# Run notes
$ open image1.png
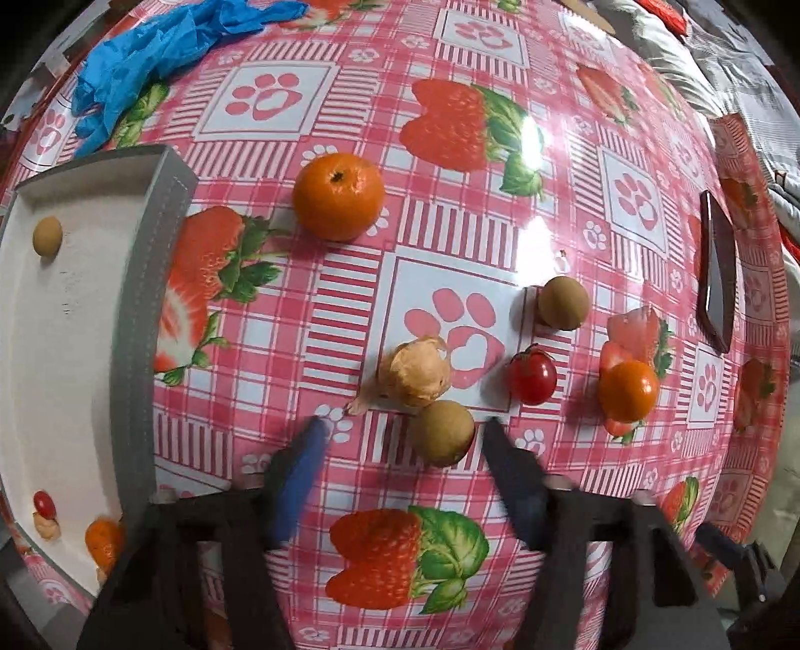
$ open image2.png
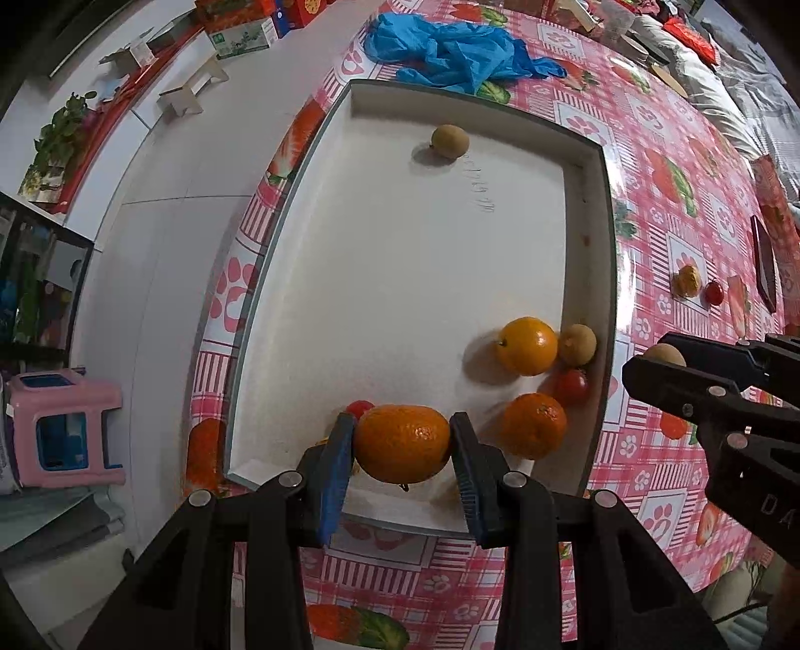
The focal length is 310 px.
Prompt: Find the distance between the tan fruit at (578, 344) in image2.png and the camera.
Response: 6.6 in

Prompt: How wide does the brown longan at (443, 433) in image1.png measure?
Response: 1.1 in

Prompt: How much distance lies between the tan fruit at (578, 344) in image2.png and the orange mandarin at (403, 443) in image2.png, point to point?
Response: 5.2 in

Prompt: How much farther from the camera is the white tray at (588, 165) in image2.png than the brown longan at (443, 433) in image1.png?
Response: 3.2 in

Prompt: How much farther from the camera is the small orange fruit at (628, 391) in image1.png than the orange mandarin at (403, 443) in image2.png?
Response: 1.0 in

